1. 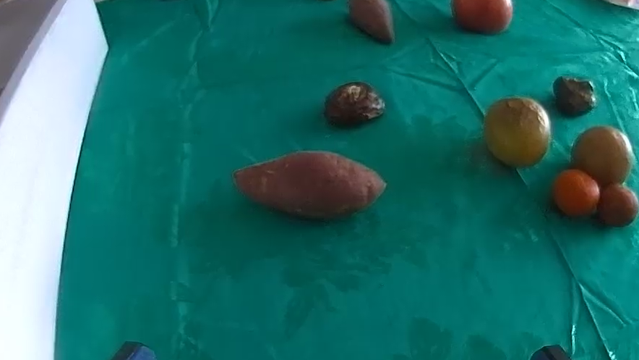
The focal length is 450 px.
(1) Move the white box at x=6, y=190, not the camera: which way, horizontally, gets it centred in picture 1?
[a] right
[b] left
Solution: [a]
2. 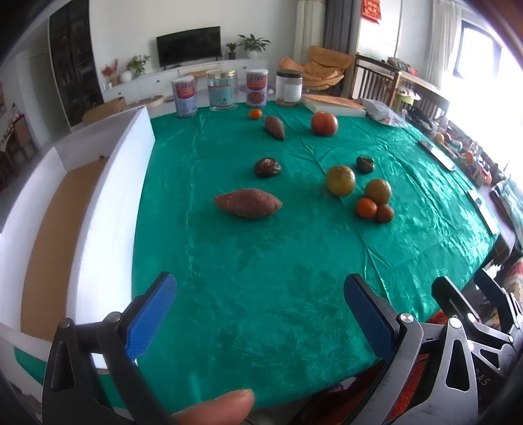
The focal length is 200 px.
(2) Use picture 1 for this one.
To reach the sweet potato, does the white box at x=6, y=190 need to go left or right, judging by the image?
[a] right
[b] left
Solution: [a]
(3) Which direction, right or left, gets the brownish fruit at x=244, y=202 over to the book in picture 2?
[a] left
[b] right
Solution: [b]
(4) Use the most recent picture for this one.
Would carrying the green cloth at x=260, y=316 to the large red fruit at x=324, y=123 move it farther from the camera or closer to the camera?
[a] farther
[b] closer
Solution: [a]
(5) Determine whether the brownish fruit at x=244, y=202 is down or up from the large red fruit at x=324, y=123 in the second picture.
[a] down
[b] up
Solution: [a]
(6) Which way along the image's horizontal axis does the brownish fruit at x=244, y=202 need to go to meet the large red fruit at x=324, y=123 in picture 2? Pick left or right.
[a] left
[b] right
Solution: [b]
